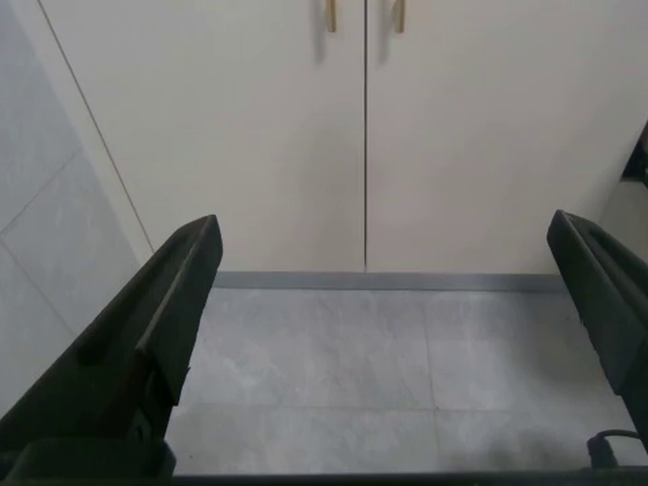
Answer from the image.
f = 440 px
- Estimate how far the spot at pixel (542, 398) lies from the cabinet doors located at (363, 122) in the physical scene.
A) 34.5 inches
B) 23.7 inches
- B) 23.7 inches
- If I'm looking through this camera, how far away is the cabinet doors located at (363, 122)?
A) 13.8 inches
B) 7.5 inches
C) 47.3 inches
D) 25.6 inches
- D) 25.6 inches
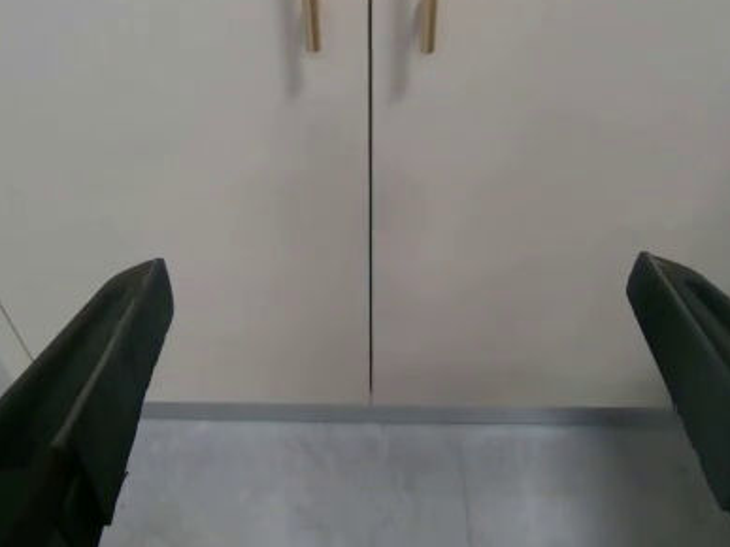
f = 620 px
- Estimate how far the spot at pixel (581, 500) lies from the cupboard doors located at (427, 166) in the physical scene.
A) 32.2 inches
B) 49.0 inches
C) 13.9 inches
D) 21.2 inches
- D) 21.2 inches
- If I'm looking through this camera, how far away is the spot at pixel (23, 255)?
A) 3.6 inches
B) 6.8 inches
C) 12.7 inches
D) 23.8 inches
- D) 23.8 inches
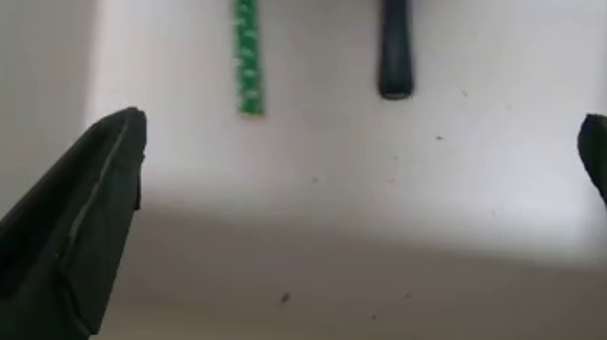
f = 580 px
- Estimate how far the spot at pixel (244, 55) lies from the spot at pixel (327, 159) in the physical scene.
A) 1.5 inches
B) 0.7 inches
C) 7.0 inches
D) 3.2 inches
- D) 3.2 inches
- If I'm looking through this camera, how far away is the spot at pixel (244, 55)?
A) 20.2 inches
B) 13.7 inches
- B) 13.7 inches
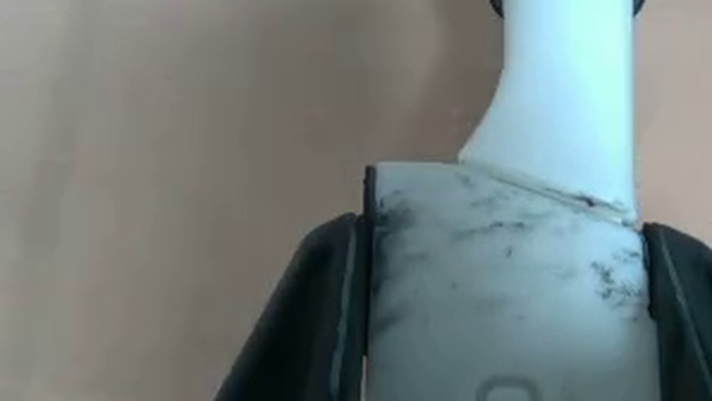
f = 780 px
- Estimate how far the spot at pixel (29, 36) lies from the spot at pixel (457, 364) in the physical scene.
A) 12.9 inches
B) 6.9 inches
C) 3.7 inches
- B) 6.9 inches
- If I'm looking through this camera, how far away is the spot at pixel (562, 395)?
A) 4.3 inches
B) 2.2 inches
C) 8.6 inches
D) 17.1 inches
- A) 4.3 inches
